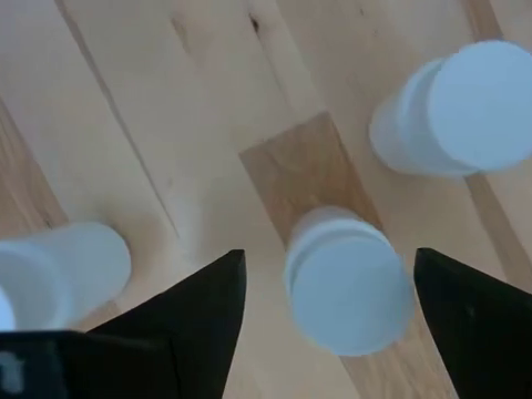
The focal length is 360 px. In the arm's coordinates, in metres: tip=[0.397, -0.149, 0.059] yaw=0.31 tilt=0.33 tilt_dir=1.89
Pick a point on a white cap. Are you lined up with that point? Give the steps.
White cap: pixel (492, 93)
Where the gripper would land: (335, 265)
Error right in the picture ≈ 0.042 m
Error up in the picture ≈ 0.050 m
Picture right, in the arm's axes = (cos(yaw), sin(yaw)) = (cos(0.31), sin(0.31)) = (0.952, 0.305)
Picture up, in the arm's axes = (-sin(yaw), cos(yaw)) = (-0.305, 0.952)
Move = error right × picture right + error up × picture up = 0.042 × (0.952, 0.305) + 0.050 × (-0.305, 0.952) = (0.025, 0.060) m
Target = tip + move = (0.397, -0.149) + (0.025, 0.060) = (0.422, -0.089) m
Distance to move = √(0.025² + 0.060²) = 0.065 m
Lined up (within 0.02 m)? 0.065 ≥ 0.02, so no
